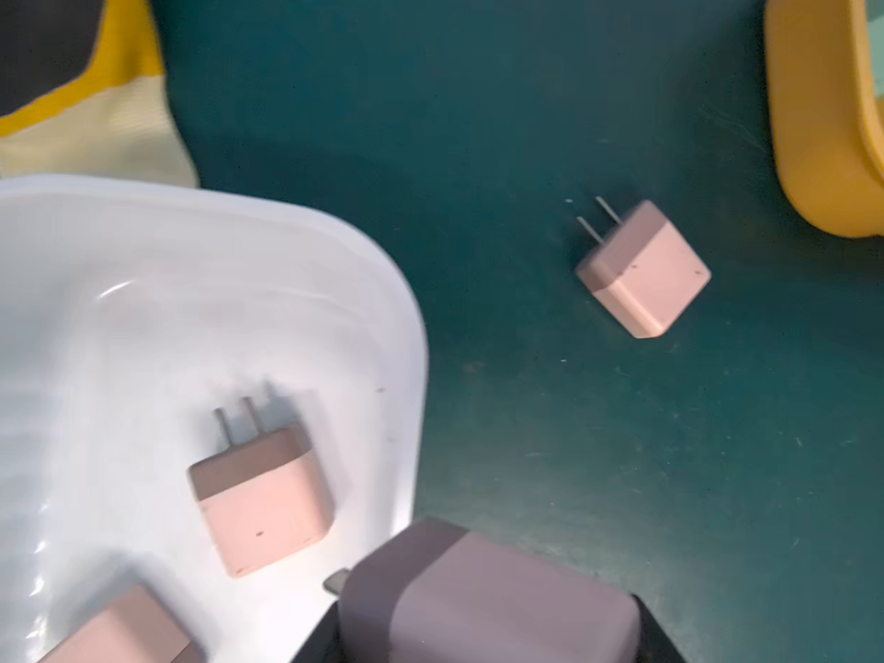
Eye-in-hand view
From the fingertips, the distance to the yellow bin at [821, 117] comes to 0.221 m.
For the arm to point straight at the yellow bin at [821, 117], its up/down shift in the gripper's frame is 0.070 m up.
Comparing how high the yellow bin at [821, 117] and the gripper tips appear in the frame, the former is higher.
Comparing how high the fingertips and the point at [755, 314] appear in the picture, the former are lower.
